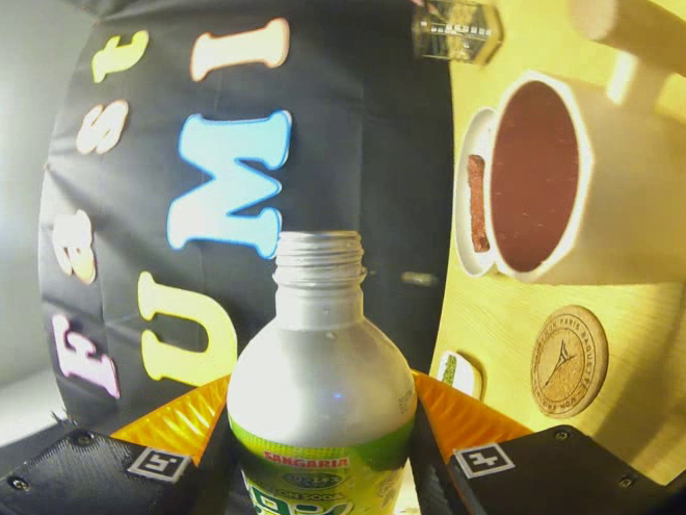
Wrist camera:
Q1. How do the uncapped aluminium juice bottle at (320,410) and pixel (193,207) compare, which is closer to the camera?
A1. It looks like the uncapped aluminium juice bottle at (320,410) is nearer.

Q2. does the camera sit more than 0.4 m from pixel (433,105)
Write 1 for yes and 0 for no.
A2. 1

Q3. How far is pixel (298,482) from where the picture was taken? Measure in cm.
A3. Its depth is about 8.7 cm.

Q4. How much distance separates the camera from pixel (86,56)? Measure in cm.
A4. Roughly 75.7 cm.

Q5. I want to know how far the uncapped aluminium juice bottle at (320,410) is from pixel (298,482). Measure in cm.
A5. They're about 3.6 cm apart.

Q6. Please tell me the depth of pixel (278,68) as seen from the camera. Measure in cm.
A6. 65.1 cm, roughly.

